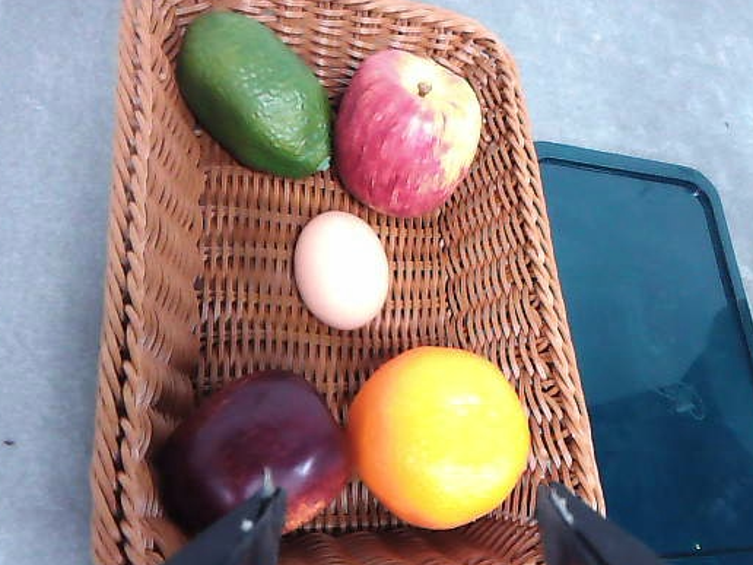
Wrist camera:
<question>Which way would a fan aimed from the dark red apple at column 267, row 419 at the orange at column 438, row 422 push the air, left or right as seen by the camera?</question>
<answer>right</answer>
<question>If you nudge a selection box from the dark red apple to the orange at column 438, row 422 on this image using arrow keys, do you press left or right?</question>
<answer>right</answer>
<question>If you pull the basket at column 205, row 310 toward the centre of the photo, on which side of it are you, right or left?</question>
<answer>right</answer>
